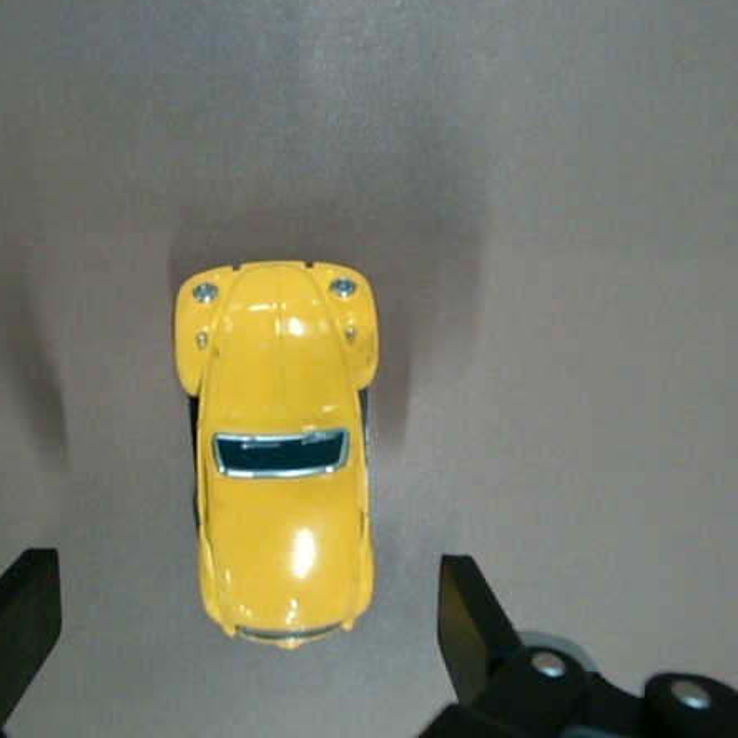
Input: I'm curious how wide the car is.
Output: Around 39 millimeters across.
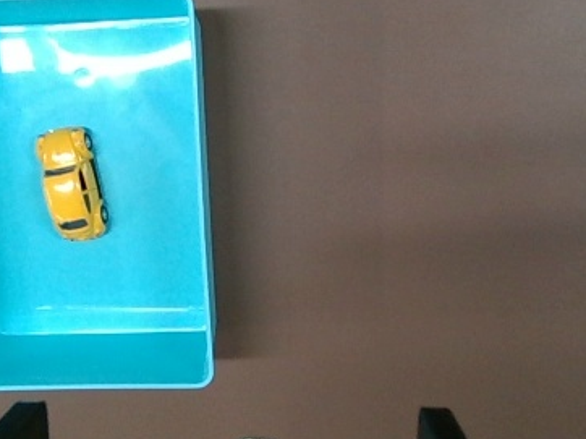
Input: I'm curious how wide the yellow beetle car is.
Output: Around 47 millimeters across.
